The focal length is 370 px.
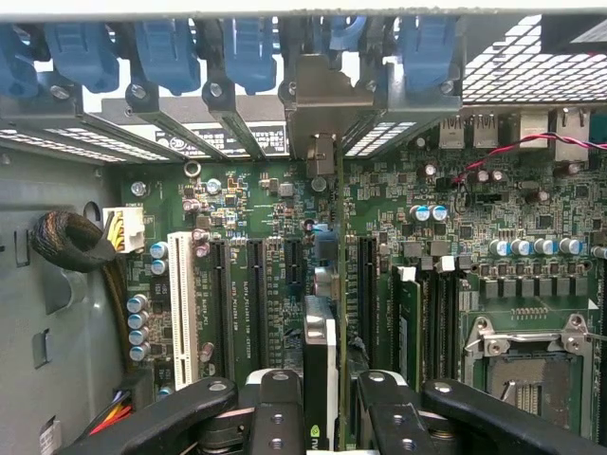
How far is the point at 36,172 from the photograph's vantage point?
150mm

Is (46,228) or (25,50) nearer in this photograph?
(25,50)

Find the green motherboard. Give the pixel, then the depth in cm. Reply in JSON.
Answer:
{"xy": [256, 217], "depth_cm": 20.9}

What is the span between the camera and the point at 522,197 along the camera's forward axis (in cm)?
21.0

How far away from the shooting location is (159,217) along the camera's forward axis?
208 mm

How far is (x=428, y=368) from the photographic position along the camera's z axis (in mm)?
214

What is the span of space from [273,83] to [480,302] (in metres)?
0.18

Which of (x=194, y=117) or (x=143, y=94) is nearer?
(x=143, y=94)

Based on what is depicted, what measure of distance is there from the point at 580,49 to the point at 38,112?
133mm

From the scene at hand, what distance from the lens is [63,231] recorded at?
0.15m

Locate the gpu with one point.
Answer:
[321,366]

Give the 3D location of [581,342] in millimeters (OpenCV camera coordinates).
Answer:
(162, 64, 215)

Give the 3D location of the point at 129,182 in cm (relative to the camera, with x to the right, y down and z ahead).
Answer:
(-9.6, -2.7, 20.6)

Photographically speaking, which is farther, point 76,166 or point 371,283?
point 371,283

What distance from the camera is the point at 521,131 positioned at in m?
0.18

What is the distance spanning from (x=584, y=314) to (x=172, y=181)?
249mm

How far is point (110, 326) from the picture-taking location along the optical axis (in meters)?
0.20

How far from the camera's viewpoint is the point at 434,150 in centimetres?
20.2

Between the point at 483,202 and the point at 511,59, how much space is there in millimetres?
105
